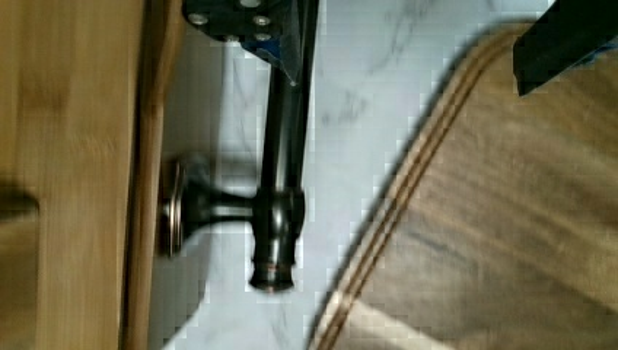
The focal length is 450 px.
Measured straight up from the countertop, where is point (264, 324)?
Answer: 0 inches
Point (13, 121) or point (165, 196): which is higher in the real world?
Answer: point (13, 121)
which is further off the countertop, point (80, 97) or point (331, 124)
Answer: point (80, 97)
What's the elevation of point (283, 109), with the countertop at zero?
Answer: 3 inches
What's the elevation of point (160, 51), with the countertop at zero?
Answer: 4 inches
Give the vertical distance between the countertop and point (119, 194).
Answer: 5 inches
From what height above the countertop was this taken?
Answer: 12 inches
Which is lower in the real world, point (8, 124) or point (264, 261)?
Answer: point (264, 261)
